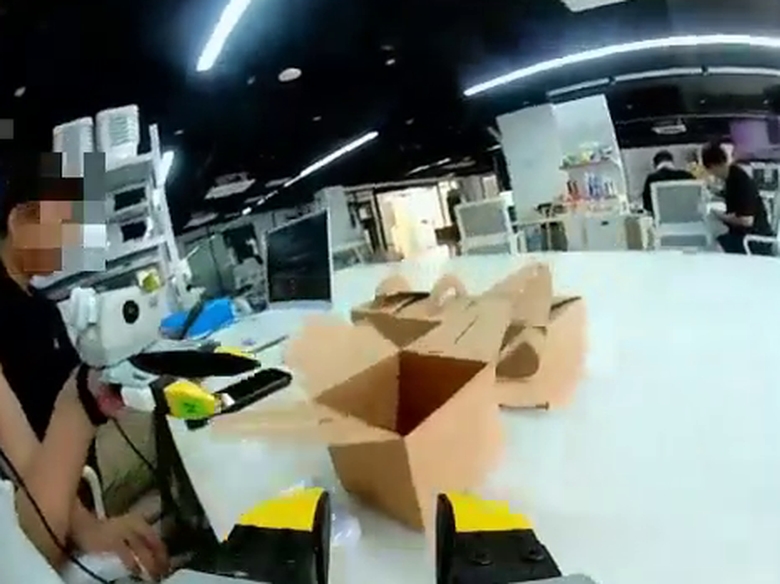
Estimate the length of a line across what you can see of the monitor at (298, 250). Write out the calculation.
Real size ≈ 23.6 cm
Edges: (298, 220), (298, 305)
Size in pixels = 305 - 220 = 85 px
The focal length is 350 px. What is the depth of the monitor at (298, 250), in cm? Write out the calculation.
Distance from the camera = focal length · real size / size in pixels = 350 · 23.6 / 85 = 97.2 cm
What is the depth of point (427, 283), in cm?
99.5
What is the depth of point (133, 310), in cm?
28.3
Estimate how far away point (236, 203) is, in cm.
551.6
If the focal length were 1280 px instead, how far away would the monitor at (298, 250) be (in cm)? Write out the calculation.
Distance from the camera = focal length · real size / size in pixels = 1280 · 23.6 / 85 = 355.4 cm
